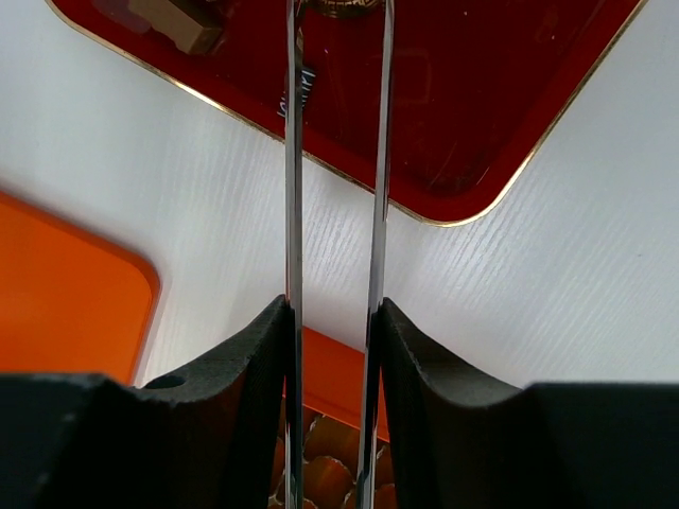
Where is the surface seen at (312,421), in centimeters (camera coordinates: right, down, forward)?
(-1.7, 9.7, 23.9)

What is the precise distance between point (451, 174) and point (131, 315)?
0.219 m

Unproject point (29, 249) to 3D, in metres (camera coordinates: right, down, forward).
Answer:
(-0.198, -0.003, 0.260)

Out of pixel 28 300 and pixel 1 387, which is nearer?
pixel 1 387

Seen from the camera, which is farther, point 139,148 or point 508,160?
point 139,148

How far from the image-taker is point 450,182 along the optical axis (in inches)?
8.44

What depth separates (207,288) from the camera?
25.8cm

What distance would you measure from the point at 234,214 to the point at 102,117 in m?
0.087

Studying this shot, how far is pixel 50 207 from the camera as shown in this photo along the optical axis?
24.8 cm

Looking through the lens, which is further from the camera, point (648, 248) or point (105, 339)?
point (105, 339)

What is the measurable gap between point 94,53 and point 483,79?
0.194 m

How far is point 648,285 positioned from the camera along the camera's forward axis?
0.225 metres

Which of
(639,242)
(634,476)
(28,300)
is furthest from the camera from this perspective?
(28,300)

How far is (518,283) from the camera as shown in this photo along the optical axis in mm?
233

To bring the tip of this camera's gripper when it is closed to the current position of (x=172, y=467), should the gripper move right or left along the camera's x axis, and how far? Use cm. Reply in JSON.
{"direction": "left", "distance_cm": 1.7}

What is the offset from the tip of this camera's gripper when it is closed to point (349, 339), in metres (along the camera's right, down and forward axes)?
(0.008, 0.036, 0.111)

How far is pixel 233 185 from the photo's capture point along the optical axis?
0.229 meters

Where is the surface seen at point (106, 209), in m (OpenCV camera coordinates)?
(-0.139, -0.026, 0.244)

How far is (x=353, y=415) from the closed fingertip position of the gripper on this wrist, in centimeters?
9.3

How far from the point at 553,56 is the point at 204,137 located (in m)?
0.174

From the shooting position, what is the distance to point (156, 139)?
224 millimetres

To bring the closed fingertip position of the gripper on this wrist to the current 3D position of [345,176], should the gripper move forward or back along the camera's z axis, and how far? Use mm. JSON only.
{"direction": "forward", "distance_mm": 52}

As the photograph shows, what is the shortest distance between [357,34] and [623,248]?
0.176 m

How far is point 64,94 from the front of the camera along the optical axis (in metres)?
0.220

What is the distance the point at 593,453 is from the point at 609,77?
0.212 metres

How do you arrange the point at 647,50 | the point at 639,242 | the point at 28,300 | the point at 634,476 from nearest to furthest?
the point at 634,476 → the point at 647,50 → the point at 639,242 → the point at 28,300

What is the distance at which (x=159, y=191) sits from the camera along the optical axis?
0.773ft
